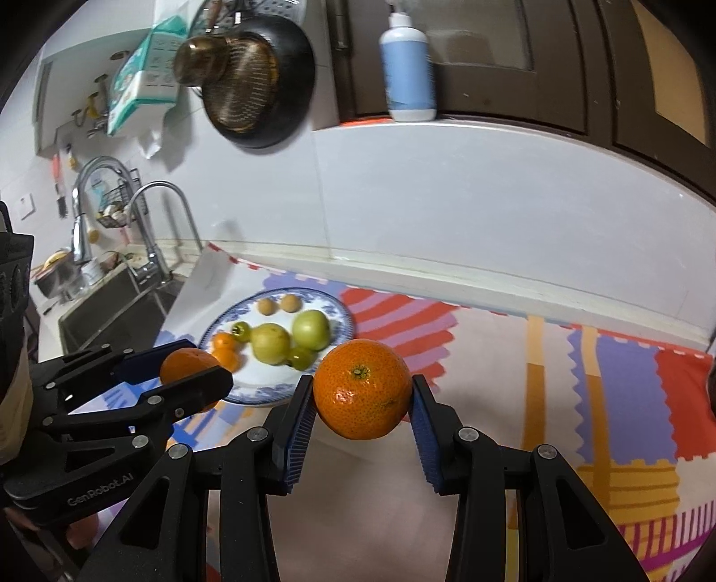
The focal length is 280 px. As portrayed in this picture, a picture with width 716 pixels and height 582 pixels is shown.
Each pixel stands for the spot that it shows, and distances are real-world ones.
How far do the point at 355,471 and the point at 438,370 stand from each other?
0.466 feet

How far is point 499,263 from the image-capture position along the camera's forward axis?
32.1 cm

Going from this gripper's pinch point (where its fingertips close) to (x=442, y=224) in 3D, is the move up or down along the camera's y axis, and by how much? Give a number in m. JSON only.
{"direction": "up", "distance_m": 0.142}

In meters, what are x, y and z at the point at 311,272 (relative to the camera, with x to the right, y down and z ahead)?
(-0.084, -0.059, 0.452)

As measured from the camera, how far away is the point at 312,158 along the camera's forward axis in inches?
13.49

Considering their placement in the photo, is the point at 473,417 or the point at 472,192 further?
the point at 472,192

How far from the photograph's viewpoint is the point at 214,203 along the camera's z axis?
0.48 meters

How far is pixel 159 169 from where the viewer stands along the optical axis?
49.0 centimetres

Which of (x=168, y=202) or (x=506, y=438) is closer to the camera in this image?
(x=506, y=438)

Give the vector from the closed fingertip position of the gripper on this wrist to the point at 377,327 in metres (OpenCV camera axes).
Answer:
(0.019, -0.011, 0.228)

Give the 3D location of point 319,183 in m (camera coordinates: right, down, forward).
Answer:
(-0.061, -0.178, 0.364)

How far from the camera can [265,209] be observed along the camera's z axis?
1.427 feet

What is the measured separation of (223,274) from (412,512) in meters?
0.48

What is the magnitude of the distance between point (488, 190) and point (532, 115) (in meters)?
0.14

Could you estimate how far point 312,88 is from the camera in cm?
26.8

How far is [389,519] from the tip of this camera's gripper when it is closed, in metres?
0.14

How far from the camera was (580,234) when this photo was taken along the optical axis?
0.804 feet

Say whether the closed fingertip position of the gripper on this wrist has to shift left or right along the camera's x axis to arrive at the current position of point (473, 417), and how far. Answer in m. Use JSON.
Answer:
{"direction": "right", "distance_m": 0.107}

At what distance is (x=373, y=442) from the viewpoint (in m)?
0.23

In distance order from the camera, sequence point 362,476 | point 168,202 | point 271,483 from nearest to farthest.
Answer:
point 271,483 → point 362,476 → point 168,202

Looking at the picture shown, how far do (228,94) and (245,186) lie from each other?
0.582 feet

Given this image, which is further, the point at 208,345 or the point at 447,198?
the point at 208,345

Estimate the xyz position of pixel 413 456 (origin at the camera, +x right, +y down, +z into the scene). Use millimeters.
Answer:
(45, 131, 216)

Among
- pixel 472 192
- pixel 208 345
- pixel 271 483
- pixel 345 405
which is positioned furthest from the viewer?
pixel 208 345

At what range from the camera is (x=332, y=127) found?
1.024ft

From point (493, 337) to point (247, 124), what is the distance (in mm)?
438

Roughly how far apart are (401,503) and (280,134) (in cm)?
45.1
